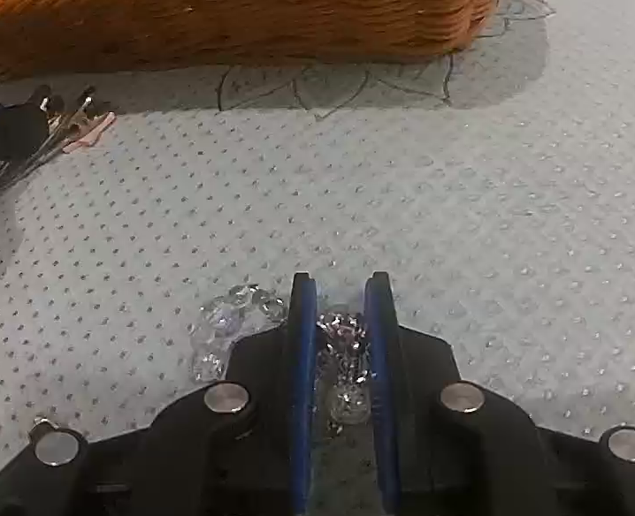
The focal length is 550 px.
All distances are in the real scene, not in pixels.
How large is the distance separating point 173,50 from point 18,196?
81 mm

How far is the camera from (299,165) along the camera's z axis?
161mm

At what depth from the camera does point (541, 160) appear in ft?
0.481

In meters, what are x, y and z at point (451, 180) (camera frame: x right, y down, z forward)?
(0.038, -0.021, 0.149)

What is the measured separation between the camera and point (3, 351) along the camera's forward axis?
0.480 feet

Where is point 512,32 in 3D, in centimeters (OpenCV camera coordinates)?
(7.2, -8.1, 17.9)

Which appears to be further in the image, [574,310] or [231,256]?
[231,256]

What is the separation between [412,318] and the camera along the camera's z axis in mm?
129

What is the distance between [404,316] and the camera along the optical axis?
0.426 ft

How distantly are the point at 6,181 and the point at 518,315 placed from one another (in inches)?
7.31

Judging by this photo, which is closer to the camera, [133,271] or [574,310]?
[574,310]

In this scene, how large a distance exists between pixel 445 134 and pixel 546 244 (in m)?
0.047

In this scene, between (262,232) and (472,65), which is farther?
(472,65)

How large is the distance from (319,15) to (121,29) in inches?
2.96

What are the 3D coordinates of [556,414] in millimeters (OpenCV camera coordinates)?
(52, 37, 111)

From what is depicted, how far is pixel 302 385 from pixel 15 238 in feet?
0.436

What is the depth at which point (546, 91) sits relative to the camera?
0.526 feet

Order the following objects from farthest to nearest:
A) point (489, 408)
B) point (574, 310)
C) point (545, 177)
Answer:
point (545, 177), point (574, 310), point (489, 408)

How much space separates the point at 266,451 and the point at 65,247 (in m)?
0.117

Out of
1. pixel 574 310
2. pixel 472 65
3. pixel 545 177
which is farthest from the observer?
pixel 472 65

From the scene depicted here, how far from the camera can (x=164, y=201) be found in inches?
6.49

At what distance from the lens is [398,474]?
7.2 cm

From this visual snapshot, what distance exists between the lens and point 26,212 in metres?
0.176
